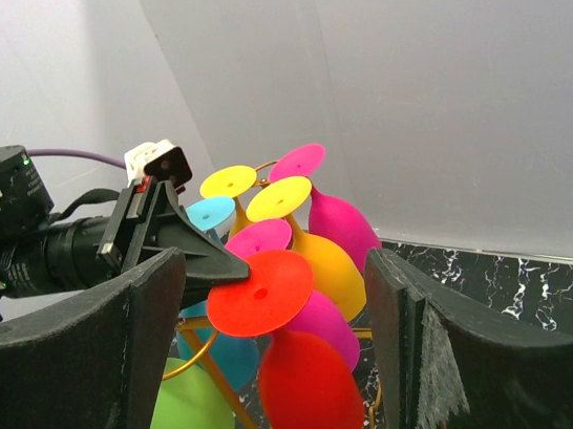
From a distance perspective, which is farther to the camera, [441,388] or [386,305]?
[386,305]

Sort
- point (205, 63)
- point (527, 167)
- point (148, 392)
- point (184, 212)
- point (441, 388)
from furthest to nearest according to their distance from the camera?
point (205, 63)
point (527, 167)
point (184, 212)
point (148, 392)
point (441, 388)

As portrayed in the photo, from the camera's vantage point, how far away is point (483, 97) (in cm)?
63.7

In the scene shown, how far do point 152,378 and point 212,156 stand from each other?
102.2 cm

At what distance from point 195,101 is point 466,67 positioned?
2.079 ft

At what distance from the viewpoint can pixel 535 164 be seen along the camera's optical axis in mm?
647

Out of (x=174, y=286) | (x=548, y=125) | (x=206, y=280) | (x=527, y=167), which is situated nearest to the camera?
(x=174, y=286)

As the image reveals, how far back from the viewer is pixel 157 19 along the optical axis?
0.920m

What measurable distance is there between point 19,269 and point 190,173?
6.42 inches

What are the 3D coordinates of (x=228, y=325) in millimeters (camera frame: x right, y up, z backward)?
(-36, -70, -261)

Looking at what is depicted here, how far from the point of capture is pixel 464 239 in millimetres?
790

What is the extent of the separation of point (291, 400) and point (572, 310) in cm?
50.8

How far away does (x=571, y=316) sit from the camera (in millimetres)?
590

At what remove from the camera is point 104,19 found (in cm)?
85.3

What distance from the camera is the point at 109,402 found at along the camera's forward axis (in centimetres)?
8.7

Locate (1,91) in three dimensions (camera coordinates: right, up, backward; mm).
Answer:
(-503, 217, -731)

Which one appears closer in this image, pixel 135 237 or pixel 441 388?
pixel 441 388

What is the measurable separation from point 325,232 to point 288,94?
0.444 m

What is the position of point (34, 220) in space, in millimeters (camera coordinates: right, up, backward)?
(-190, -5, -313)

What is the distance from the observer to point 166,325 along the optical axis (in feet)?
0.414

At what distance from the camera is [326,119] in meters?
0.833

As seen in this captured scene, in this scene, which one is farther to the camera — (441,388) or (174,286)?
(174,286)

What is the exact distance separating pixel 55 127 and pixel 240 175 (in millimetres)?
490
